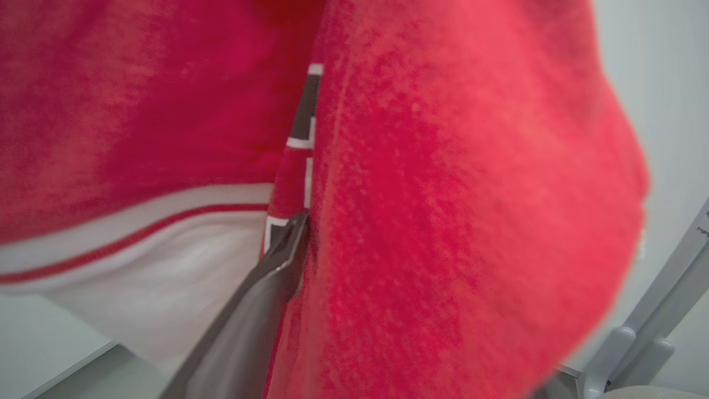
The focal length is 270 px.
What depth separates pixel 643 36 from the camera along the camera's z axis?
36.2 cm

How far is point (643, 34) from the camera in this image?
361 millimetres

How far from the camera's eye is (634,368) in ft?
1.55

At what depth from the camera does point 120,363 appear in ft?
1.78

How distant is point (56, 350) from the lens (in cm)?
41.5

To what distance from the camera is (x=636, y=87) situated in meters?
0.38

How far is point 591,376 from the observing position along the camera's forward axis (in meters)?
0.52
